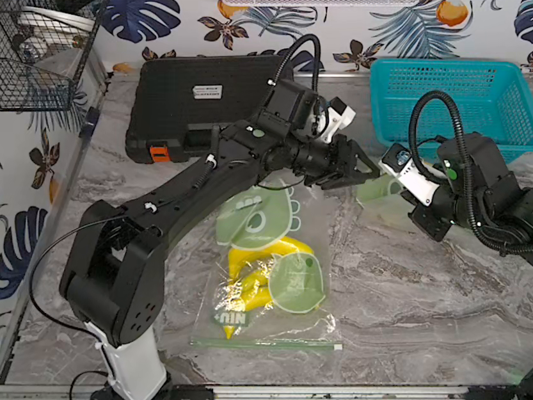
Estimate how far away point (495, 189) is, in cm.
55.8
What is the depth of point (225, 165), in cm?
58.4
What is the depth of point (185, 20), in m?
1.152
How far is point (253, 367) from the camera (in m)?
0.810
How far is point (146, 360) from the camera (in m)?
0.602
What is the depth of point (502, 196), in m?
0.563
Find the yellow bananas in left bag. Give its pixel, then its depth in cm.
(249, 285), 87.3 cm
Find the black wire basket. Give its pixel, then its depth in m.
(26, 40), 0.850 m
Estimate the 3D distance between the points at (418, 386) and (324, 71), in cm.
77.7
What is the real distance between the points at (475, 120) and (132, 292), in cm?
92.2
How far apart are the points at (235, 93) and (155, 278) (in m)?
0.669
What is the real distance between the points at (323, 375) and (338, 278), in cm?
17.1
